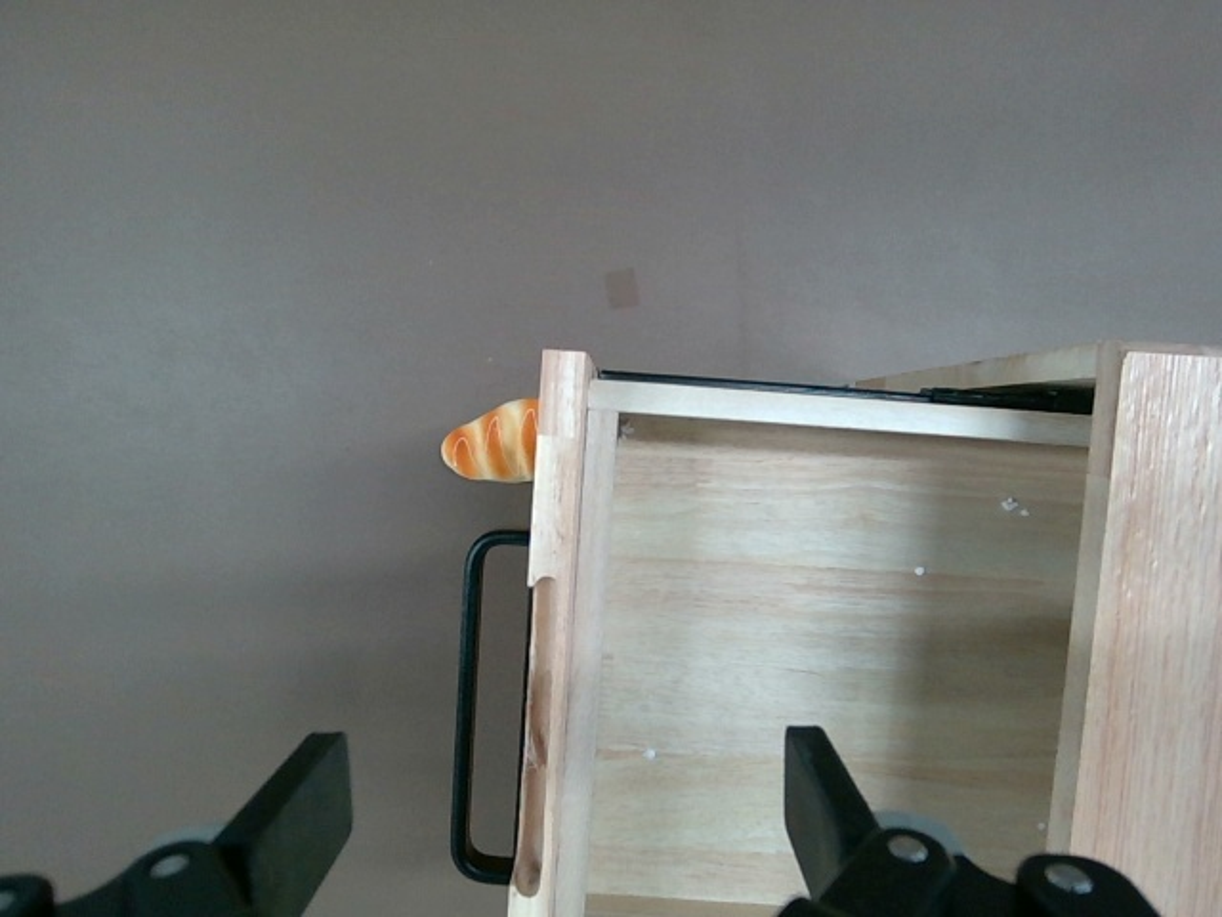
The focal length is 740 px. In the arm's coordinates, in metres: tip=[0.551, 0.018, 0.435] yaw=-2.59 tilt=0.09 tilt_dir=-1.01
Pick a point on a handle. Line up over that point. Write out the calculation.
Handle: at (463, 709)
Spot straight below the gripper: (585, 572)
Error right in the image ≈ -0.060 m
Error up in the image ≈ -0.073 m
Image right, in the arm's axes = (cos(yaw), sin(yaw)) = (cos(-2.59), sin(-2.59)) = (-0.852, -0.524)
Image up, in the arm's axes = (-sin(yaw), cos(yaw)) = (0.524, -0.852)
Move = error right × image right + error up × image up = -0.060 × (-0.852, -0.524) + (-0.073) × (0.524, -0.852) = (0.013, 0.094) m
Goal = tip + move = (0.551, 0.018) + (0.013, 0.094) = (0.564, 0.112) m
Length of the move = √(0.013² + 0.094²) = 0.095 m
Lined up before the move (within 0.02 m)? 0.095 ≥ 0.02, so no
